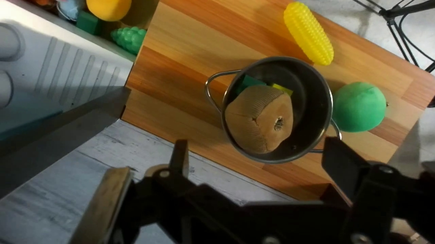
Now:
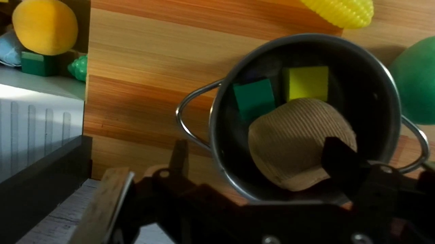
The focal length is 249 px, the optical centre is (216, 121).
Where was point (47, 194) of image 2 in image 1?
[105, 117]
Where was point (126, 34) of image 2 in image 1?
[177, 26]
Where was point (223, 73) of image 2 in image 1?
[234, 70]
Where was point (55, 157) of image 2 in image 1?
[114, 95]
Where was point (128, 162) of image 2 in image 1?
[151, 114]
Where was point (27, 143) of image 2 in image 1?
[80, 81]
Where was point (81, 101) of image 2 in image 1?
[131, 62]
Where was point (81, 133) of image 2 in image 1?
[124, 85]
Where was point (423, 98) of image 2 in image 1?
[345, 113]
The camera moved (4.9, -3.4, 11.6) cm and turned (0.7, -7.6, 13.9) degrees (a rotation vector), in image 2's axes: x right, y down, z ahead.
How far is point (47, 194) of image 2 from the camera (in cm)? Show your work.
In image 1: (105, 117)
Lens distortion: small
With the camera's turn undone = (105, 117) rotated by (-0.7, 7.6, -13.9) degrees = (145, 142)
Disparity in x = 145 - 47 = 98 px
Pixels from centre = 145 - 216 = -71 px
Depth = (focal length * move right - pixels from centre * move ahead) / disparity = (249 * 4.9 - (-71) * 11.6) / 98 = (1220.1 - (-823.6)) / 98 = 2043.7 / 98 = 20.9 cm
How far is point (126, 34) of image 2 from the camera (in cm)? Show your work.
In image 1: (177, 26)
Lens distortion: small
With the camera's turn undone = (177, 26) rotated by (-0.7, 7.6, -13.9) degrees = (189, 39)
Disparity in x = 189 - 126 = 63 px
Pixels from centre = 189 - 216 = -27 px
Depth = (focal length * move right - pixels from centre * move ahead) / disparity = (249 * 4.9 - (-27) * 11.6) / 63 = (1220.1 - (-313.2)) / 63 = 1533.3 / 63 = 24.3 cm
